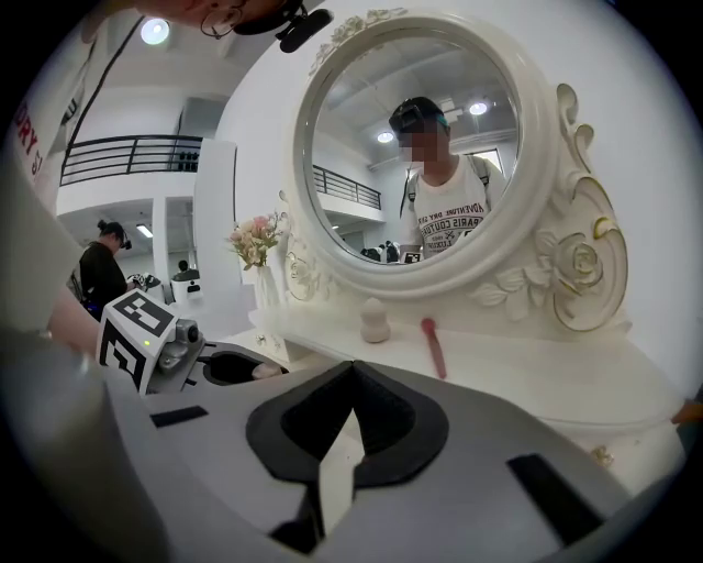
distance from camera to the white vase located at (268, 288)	19.1 inches
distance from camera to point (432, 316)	9.1 inches
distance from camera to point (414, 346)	7.6 inches
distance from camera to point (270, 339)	13.5 inches
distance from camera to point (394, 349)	7.7 inches
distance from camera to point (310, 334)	10.4 inches
